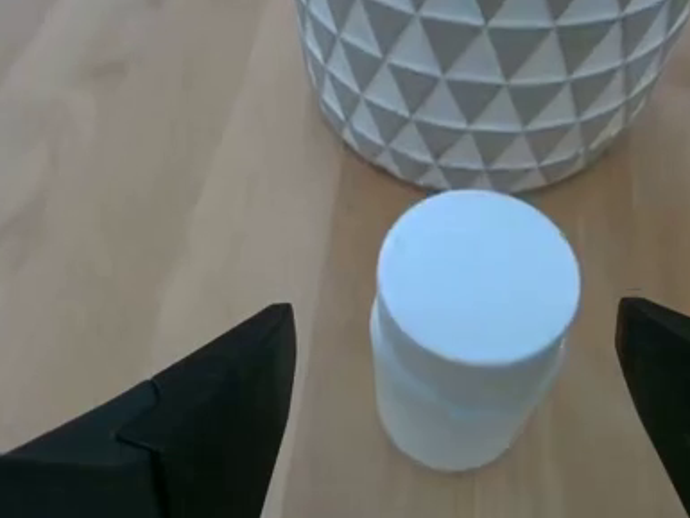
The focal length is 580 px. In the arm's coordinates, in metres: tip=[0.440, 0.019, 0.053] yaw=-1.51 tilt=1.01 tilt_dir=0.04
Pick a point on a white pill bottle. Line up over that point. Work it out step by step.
White pill bottle: at (475, 328)
Spot straight below the gripper: (452, 318)
Offset right in the image ≈ 0.003 m
Offset up in the image ≈ -0.008 m
Image right, in the arm's axes = (cos(yaw), sin(yaw)) = (cos(-1.51), sin(-1.51)) = (0.061, -0.998)
Image up, in the arm's axes = (-sin(yaw), cos(yaw)) = (0.998, 0.061)
Move = offset right · image right + offset up · image up = 0.003 · (0.061, -0.998) + (-0.008) · (0.998, 0.061) = (-0.008, -0.003) m
Goal = tip + move = (0.440, 0.019) + (-0.008, -0.003) = (0.432, 0.016) m
Distance to move = √((-0.008)² + (-0.003)²) = 0.009 m
Lined up before moving (within 0.02 m)? 0.009 < 0.02, so yes
